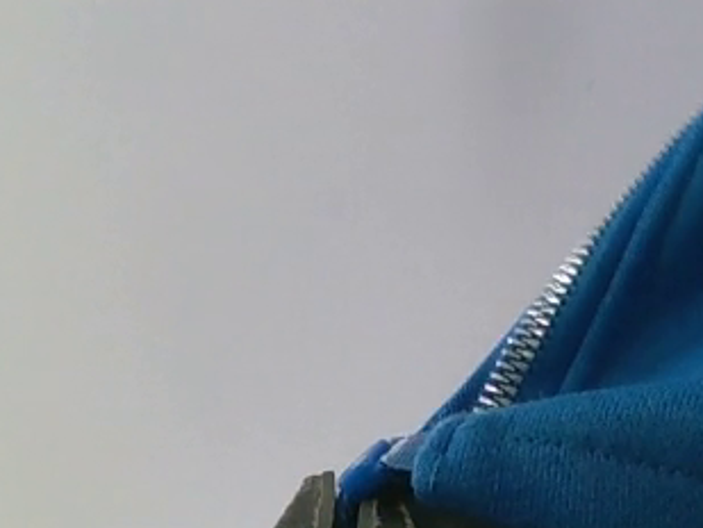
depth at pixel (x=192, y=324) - 0.839 metres.
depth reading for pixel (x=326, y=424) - 0.808 metres.
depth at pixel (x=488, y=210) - 0.773 metres.
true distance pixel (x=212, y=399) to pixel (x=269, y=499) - 0.108 metres.
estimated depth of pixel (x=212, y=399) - 0.835 metres.
